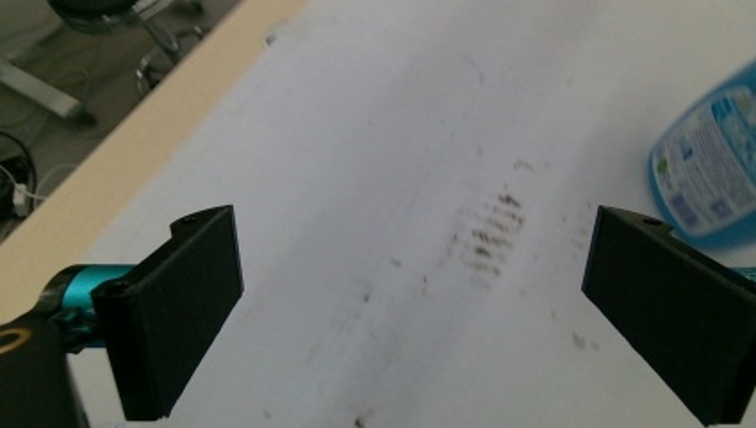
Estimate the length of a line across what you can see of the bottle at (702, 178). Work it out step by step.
Real span ≈ 9.2 cm
Endpoints: (702, 98), (702, 245)
Span in pixels = 245 − 98 = 147 px
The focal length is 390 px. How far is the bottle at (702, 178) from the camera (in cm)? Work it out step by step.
Depth = focal length × real span ÷ span in pixels = 390 × 9.2 ÷ 147 = 24.4 cm
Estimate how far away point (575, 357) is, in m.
0.238
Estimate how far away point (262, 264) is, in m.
0.281
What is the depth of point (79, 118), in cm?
128.0
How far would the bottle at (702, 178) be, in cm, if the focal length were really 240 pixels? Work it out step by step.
Depth = focal length × real span ÷ span in pixels = 240 × 9.2 ÷ 147 = 15.0 cm
